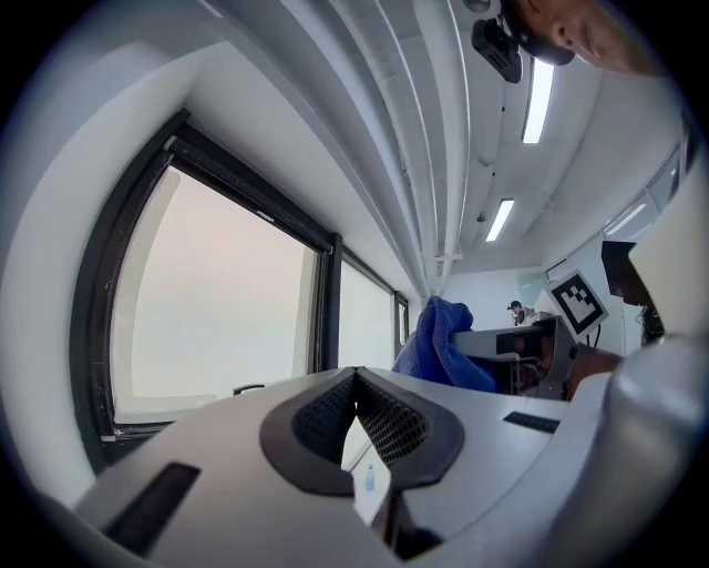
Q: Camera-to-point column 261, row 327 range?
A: Approx. 614 mm.
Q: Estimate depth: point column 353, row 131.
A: Approx. 576 mm.
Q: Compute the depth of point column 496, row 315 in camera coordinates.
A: Approx. 3060 mm.
